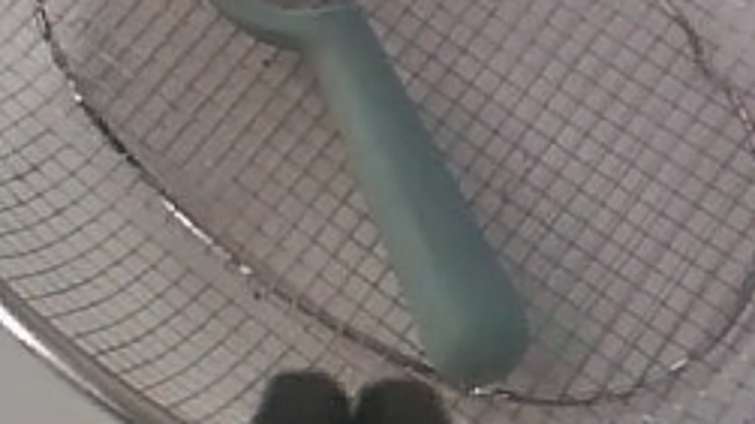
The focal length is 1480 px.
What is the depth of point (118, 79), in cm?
38.4
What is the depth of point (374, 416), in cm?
10.8
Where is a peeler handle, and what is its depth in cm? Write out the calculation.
Location: (470, 323)
Endpoints: (340, 1), (495, 379)
Size in the image = √((495 − 340)² + (379 − 1)²) = 409 px
Real size ≈ 10.3 cm
Depth = focal length × real size ÷ size in the image = 1480 × 10.3 ÷ 409 = 37.3 cm
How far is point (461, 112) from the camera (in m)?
0.37
